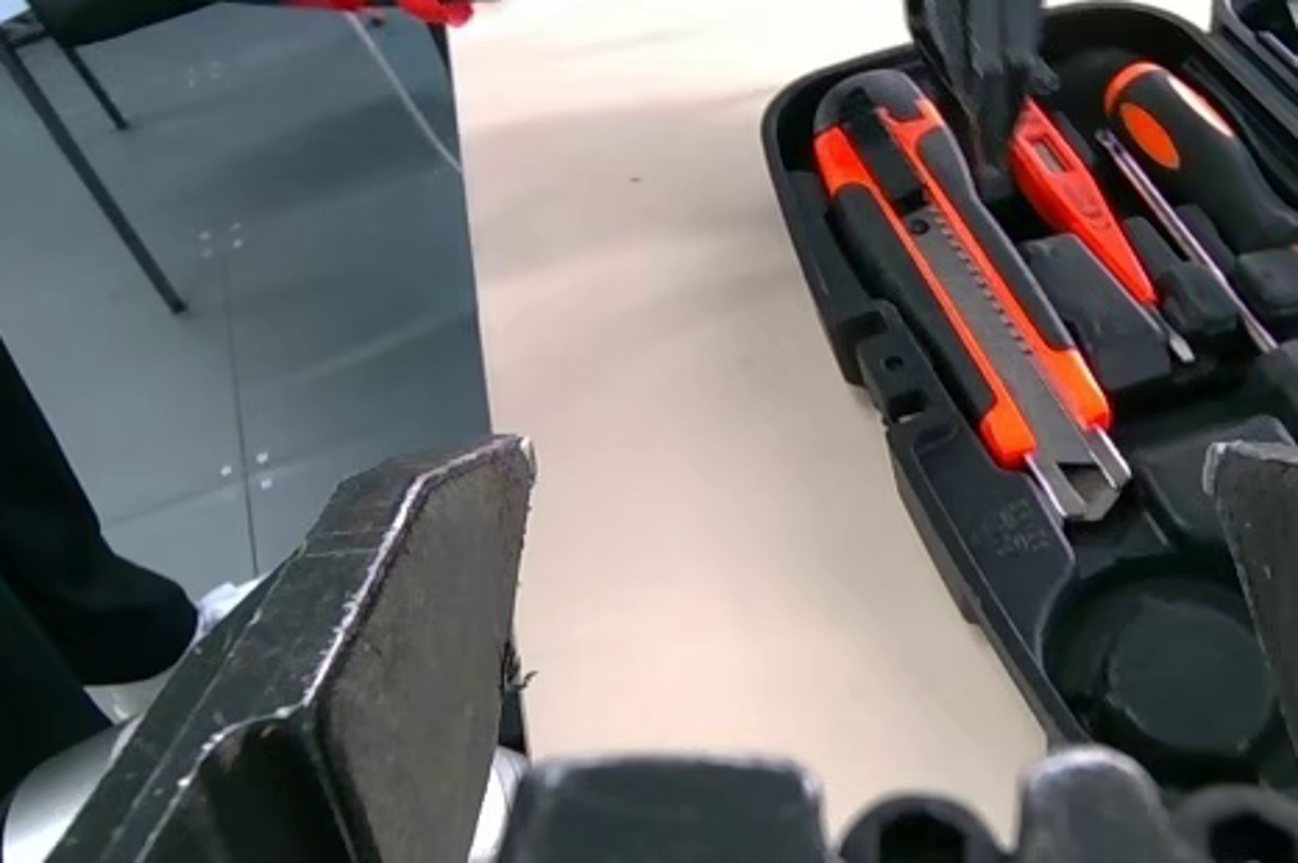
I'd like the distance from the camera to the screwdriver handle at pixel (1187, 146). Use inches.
9.4in

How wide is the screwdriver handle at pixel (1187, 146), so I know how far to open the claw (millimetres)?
18mm

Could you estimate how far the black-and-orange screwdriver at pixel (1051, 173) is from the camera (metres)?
0.241m

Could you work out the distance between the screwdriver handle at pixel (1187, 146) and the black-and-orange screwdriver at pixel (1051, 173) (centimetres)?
3.0cm

